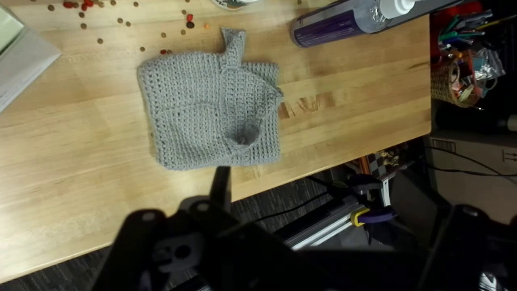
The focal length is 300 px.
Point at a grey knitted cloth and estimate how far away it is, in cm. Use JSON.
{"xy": [190, 108], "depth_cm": 36.4}
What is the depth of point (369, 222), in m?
0.571
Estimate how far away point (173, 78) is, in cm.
35.0
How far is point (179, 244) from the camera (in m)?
0.110
